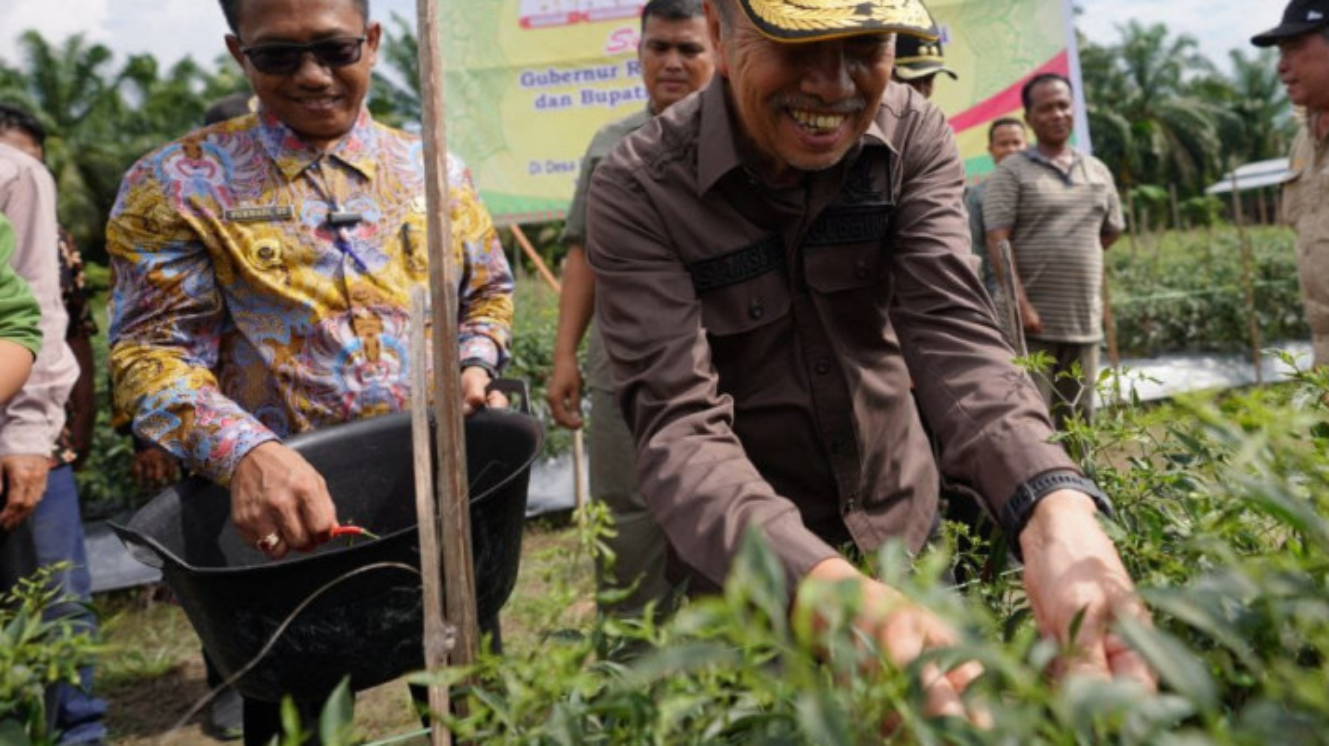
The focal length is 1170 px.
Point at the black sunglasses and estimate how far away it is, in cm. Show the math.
Position in the image: (296, 54)
Opposite edges: (248, 60), (362, 49)
Apparent size = √((362 - 248)² + (60 - 49)²) = 115 px
Physical size ≈ 14.4 cm
Depth = focal length · physical size / apparent size = 1170 · 14.4 / 115 = 146.5 cm
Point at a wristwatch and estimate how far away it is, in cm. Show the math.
Position in the image: (1037, 493)
Opposite edges: (1000, 518), (1089, 482)
Apparent size = √((1089 - 1000)² + (518 - 482)²) = 96 px
Physical size ≈ 8.1 cm
Depth = focal length · physical size / apparent size = 1170 · 8.1 / 96 = 98.7 cm
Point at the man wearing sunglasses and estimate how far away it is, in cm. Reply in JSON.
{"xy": [287, 259], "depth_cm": 146.4}
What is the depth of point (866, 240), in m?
1.277
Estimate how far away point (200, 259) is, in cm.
142.9
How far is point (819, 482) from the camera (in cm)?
130.5
